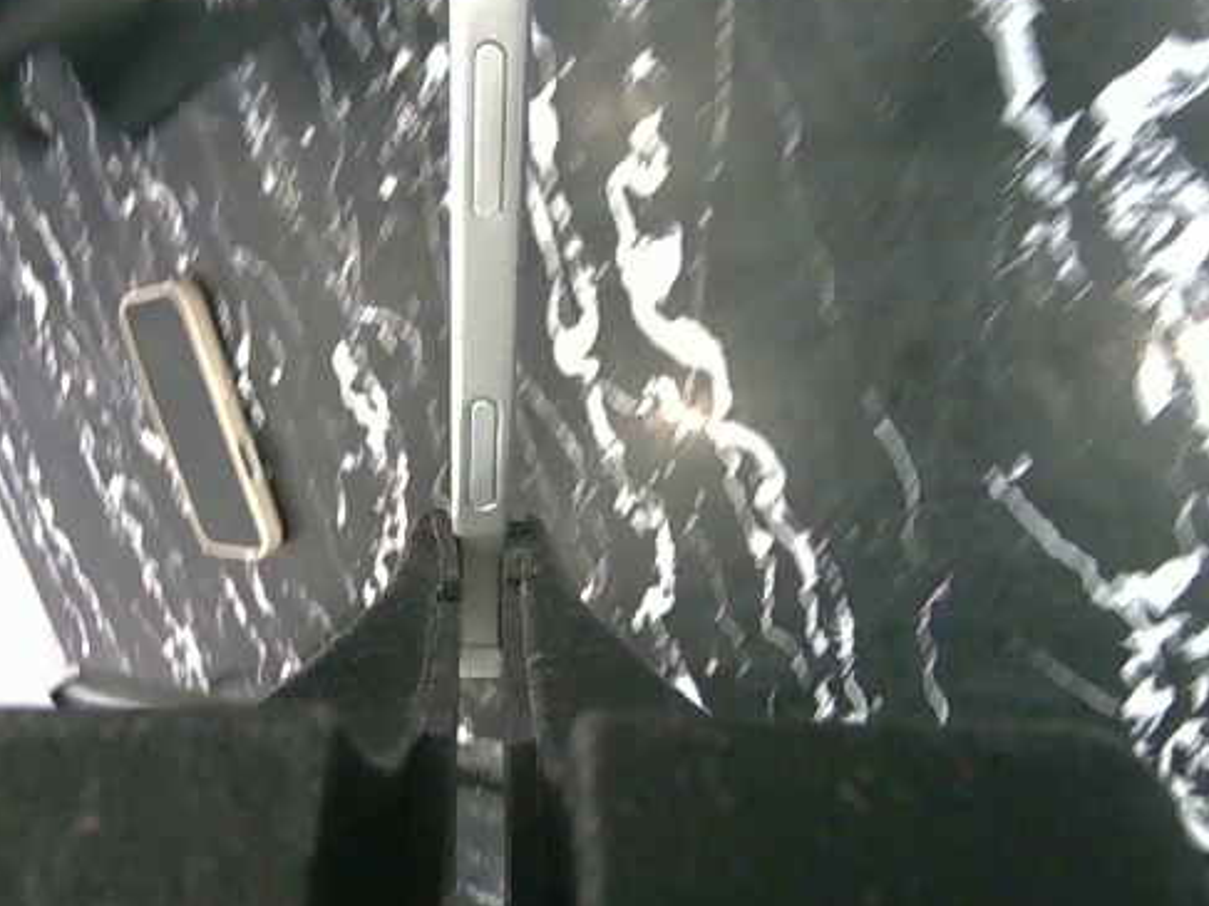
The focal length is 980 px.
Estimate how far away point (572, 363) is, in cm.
34.9
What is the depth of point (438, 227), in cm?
36.9
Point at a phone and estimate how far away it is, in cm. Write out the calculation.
Location: (175, 343)
Edge pixels: (154, 286), (245, 560)
Apparent size = sqrt((245 - 154)^2 + (560 - 286)^2) = 289 px
True size ≈ 15.5 cm
Depth = focal length * true size / apparent size = 980 * 15.5 / 289 = 52.6 cm
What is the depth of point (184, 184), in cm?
47.3
